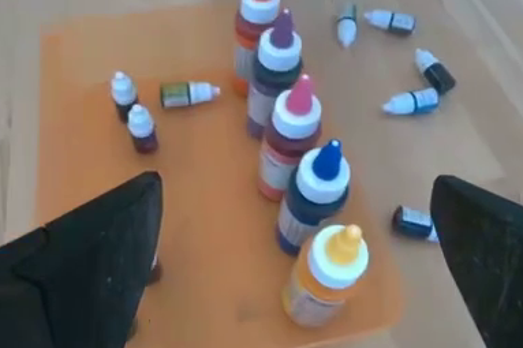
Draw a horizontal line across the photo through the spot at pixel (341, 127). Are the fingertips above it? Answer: No.
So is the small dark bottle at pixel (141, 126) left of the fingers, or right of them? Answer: I'd say left.
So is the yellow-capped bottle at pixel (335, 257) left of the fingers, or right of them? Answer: I'd say right.
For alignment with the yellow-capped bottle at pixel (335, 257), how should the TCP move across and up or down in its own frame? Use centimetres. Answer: Aligning the claw with the yellow-capped bottle at pixel (335, 257) in the gripper frame takes 2.5 centimetres to the right and 7.2 centimetres down.
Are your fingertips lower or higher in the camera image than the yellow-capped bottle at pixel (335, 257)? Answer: In the camera image, the fingertips appear higher than the yellow-capped bottle at pixel (335, 257).
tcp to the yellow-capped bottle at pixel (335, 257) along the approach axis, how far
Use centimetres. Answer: The yellow-capped bottle at pixel (335, 257) is 7.6 centimetres ahead.
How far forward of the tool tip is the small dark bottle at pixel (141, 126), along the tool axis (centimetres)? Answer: About 19.8 centimetres, forward only.
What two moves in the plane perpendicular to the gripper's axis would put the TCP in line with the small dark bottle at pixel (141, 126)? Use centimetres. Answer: To line the gripper up with the small dark bottle at pixel (141, 126) in its own frame, it should move 9.3 centimetres to the left and 5.3 centimetres down.
